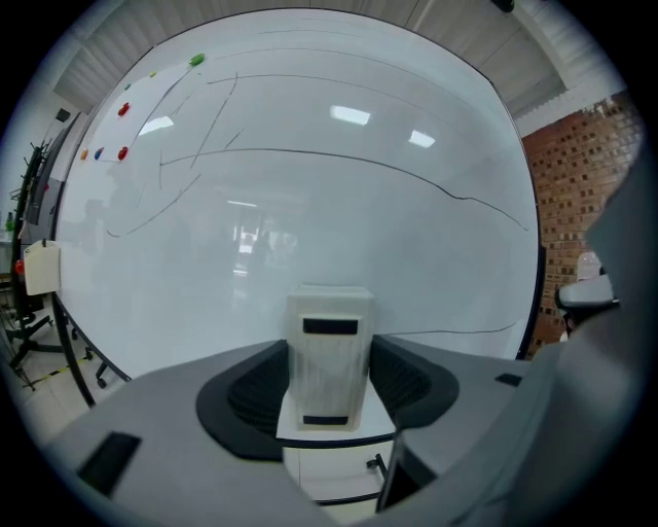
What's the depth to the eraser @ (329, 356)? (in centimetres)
8.2 centimetres
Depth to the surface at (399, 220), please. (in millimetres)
125 millimetres
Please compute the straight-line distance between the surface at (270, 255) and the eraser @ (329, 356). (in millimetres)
81 millimetres
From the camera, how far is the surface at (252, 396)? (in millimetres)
50 millimetres
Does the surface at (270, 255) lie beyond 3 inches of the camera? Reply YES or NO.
YES
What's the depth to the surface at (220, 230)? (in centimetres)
10.9 centimetres
